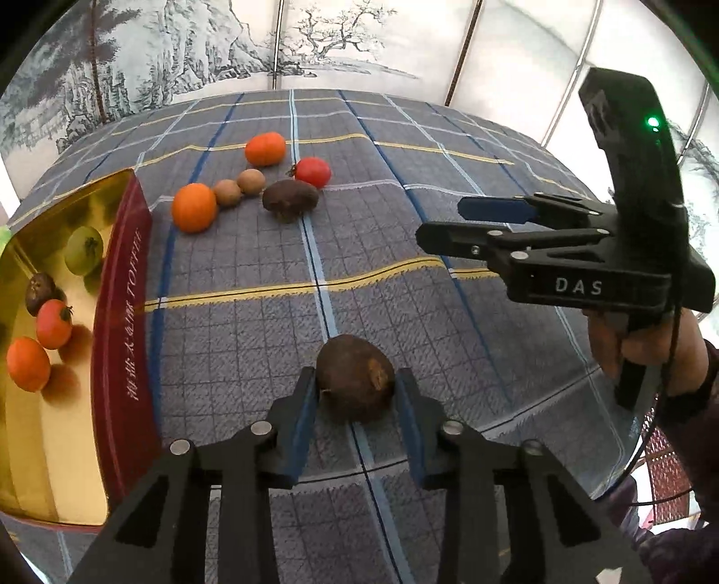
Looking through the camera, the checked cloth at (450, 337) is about sixteen centimetres away.
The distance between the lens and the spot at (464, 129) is forty-four centimetres.
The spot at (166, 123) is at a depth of thirty-two centimetres.
